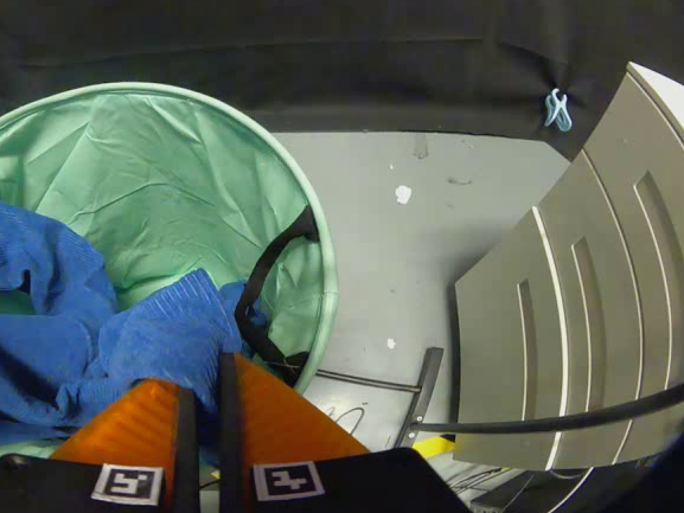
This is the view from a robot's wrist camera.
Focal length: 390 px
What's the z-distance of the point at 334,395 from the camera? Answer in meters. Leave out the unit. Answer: 0.759
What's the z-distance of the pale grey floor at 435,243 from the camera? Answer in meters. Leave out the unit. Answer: 0.968
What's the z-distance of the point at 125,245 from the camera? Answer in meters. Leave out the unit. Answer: 0.485
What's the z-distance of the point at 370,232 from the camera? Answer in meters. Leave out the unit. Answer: 0.961
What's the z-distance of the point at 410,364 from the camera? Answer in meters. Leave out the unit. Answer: 0.812
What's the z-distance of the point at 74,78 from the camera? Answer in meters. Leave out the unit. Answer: 0.653
